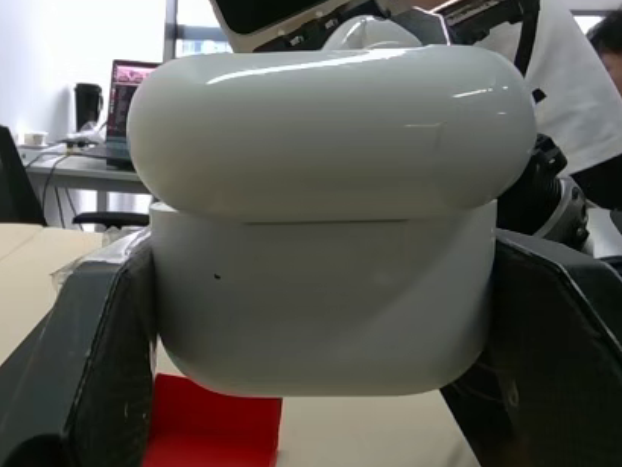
Looking through the camera, the point at (227, 26) is about 18 cm away.
The point at (213, 186) lies at roughly 8 cm from the camera.
The distance separating the point at (126, 251) and the point at (213, 186) is roughly 2 cm.
Between the point at (613, 361) and the point at (513, 277), the object deeper in the scene is the point at (513, 277).
Taking depth into account, the point at (613, 361) and the point at (327, 303) are 4 cm apart.
